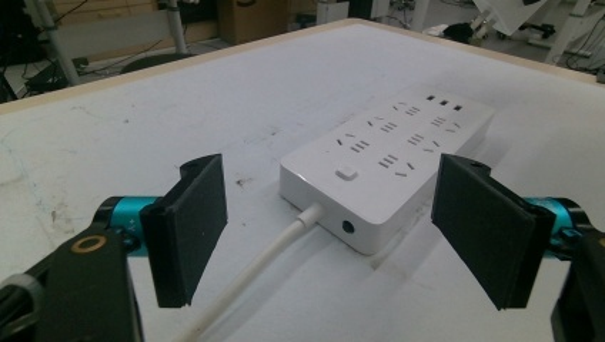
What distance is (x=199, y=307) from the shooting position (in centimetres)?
16.2

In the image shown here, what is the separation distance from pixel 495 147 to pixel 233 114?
269 mm

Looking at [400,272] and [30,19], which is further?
[30,19]

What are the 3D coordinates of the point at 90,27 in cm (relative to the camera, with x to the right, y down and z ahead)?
(-103.8, -70.2, 150.9)

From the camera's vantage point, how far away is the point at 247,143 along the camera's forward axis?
287 mm

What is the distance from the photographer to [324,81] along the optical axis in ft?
1.35

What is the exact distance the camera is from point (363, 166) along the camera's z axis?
21.6 centimetres

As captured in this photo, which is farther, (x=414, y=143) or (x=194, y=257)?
(x=414, y=143)

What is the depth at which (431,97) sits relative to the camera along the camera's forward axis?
31.9 cm

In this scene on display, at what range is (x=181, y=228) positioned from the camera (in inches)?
2.92

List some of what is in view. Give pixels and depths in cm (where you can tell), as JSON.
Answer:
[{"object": "strip", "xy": [388, 167], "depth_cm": 21.7}, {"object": "cable", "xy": [250, 274]}]

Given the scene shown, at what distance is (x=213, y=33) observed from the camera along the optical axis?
290.7 centimetres

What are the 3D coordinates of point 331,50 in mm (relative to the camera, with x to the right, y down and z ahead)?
(51, -201, 518)

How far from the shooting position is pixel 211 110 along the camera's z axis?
1.096 ft

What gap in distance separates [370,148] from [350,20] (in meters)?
0.62

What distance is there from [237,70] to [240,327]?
1.167 ft

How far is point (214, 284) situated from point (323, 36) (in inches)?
20.82

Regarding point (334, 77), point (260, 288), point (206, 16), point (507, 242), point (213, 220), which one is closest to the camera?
point (507, 242)
